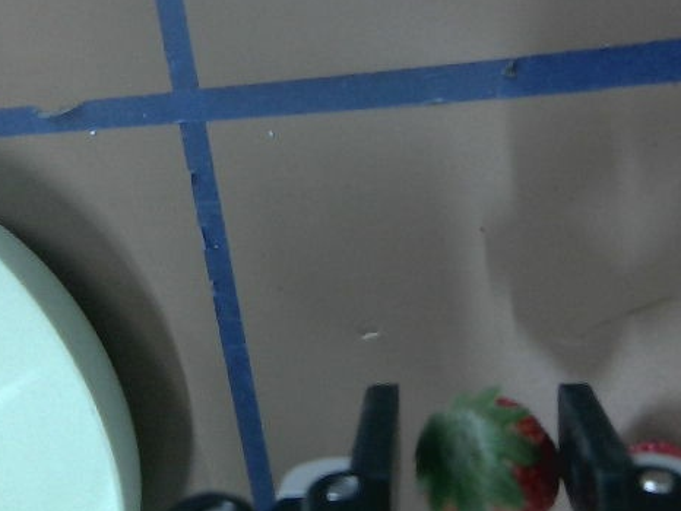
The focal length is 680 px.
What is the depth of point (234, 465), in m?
0.235
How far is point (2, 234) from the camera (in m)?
0.223
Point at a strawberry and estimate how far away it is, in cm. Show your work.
Position in the image: (484, 456)
Edges: (415, 459), (556, 459)
Apparent size = 556 − 415 = 141 px
Actual size ≈ 3.0 cm
Distance from the camera = focal length × actual size ÷ apparent size = 680 × 3.0 ÷ 141 = 14.5 cm
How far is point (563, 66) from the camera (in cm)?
16.4
